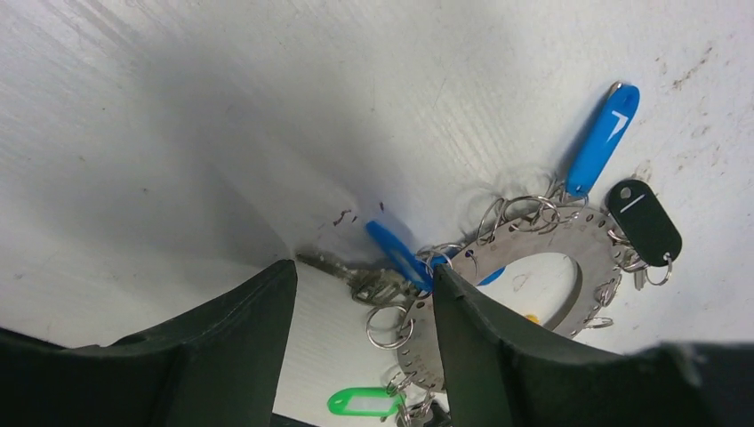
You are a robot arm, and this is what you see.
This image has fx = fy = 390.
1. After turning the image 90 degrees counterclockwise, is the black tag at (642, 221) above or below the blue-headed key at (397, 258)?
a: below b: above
b: above
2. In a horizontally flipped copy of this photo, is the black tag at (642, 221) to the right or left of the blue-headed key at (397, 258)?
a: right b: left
b: left
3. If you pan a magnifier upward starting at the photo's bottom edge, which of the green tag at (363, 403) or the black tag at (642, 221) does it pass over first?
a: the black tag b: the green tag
b: the green tag
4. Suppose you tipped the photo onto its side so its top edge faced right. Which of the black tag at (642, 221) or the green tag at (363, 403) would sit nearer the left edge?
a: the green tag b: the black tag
a: the green tag
